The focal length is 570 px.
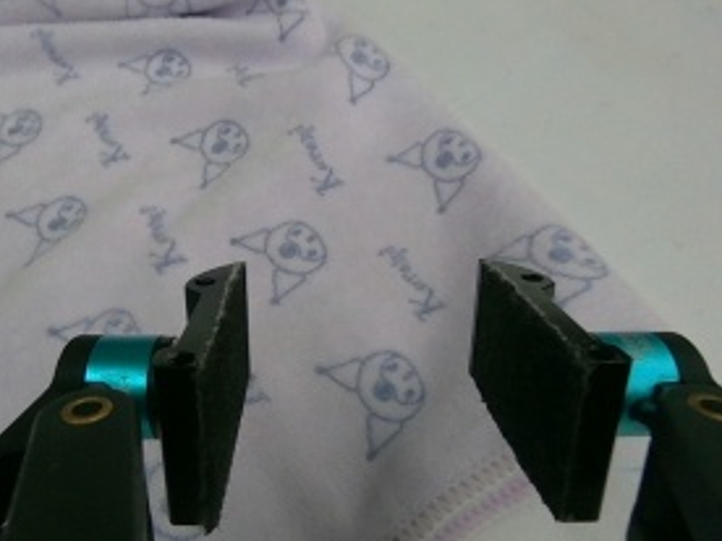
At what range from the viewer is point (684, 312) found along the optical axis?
17.7cm

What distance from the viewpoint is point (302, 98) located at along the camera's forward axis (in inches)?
8.38

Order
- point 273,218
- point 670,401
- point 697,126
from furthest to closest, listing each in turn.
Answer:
1. point 697,126
2. point 273,218
3. point 670,401

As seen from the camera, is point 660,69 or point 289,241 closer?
point 289,241

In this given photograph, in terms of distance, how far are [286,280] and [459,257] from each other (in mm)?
53

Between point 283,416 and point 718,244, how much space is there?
0.479 ft

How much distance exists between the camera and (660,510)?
6.9 cm

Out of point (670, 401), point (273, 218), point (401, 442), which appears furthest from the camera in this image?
point (273, 218)

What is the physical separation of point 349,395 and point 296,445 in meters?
0.019

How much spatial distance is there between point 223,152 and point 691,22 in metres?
0.198

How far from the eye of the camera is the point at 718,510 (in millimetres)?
56

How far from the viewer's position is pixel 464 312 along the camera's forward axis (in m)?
0.168

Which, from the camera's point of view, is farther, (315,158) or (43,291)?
(315,158)

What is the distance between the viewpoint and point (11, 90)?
8.25 inches

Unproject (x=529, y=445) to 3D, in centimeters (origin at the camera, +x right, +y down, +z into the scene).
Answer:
(2.5, 2.6, 8.6)

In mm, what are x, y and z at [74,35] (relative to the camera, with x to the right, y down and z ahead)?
(-114, -94, 217)

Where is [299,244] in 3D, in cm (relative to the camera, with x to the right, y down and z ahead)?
(-1.9, -0.8, 17.6)

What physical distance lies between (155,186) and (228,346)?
0.382 ft

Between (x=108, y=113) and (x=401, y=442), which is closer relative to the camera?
(x=401, y=442)

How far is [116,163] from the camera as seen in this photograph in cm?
19.2

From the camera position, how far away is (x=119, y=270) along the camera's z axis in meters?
0.168

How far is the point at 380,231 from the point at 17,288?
0.113 m

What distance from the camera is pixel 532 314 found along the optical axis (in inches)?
3.43
